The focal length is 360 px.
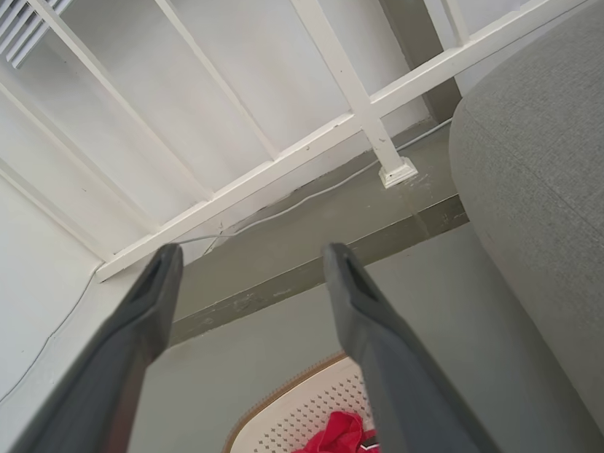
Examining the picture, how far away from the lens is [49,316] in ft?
2.979

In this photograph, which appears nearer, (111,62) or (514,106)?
(514,106)

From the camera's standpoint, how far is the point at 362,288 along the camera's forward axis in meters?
0.096

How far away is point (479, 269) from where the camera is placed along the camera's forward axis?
650 millimetres

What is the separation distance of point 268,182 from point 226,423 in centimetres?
51.3

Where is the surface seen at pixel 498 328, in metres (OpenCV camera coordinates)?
(0.282, 0.147, 0.565)

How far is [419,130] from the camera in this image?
934mm

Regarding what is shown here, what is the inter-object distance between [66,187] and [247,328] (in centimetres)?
62.8

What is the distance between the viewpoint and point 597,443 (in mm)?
419

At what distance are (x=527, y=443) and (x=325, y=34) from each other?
0.671 m

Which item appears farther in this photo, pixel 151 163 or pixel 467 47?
pixel 151 163

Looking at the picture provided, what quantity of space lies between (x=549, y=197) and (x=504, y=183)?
5.7cm

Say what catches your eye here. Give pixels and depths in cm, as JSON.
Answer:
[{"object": "basket", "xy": [299, 419], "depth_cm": 51.7}]

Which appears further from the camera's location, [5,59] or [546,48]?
[5,59]

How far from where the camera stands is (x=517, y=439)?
1.499 ft

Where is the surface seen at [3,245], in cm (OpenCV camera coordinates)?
(-77.9, 5.0, 81.3)

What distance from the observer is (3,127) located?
778 mm

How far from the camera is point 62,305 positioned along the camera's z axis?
927 millimetres
